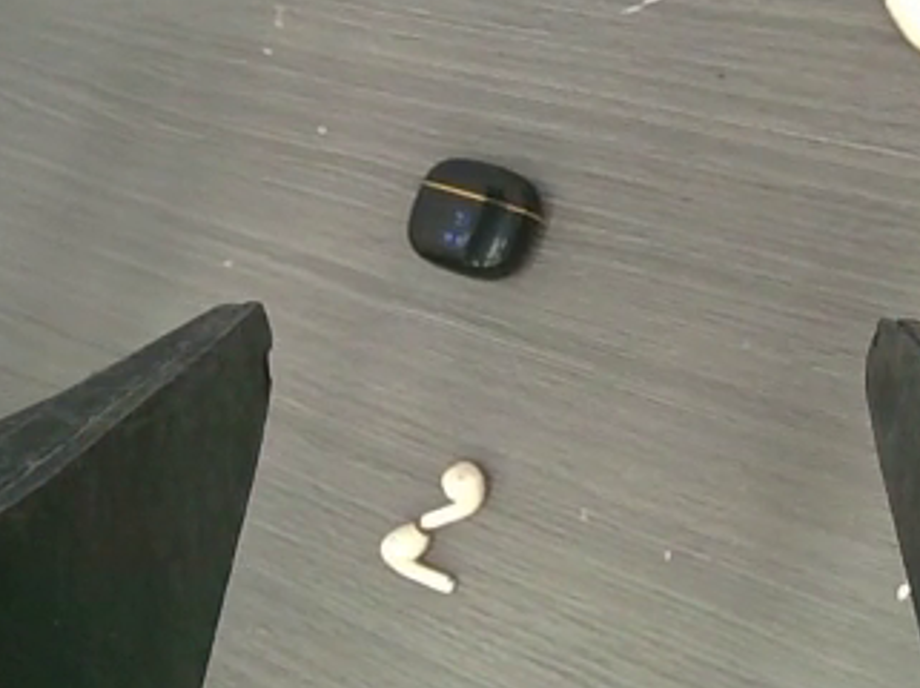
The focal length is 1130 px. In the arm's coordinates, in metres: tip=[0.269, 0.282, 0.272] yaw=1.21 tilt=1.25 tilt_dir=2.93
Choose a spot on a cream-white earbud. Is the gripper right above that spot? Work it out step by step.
Cream-white earbud: pixel (402, 548)
Going straight down, the gripper lands at: (889, 504)
Offset right in the picture ≈ -0.178 m
Offset up in the picture ≈ -0.013 m
Picture right, in the arm's axes = (cos(yaw), sin(yaw)) = (cos(1.21), sin(1.21)) = (0.353, 0.936)
Picture up, in the arm's axes = (-sin(yaw), cos(yaw)) = (-0.936, 0.353)
Move = offset right × picture right + offset up × picture up = -0.178 × (0.353, 0.936) + (-0.013) × (-0.936, 0.353) = (-0.051, -0.171) m
New position = tip + move = (0.269, 0.282) + (-0.051, -0.171) = (0.218, 0.111) m
Length of the move = √((-0.051)² + (-0.171)²) = 0.178 m
Lined up (within 0.02 m)? 0.178 ≥ 0.02, so no
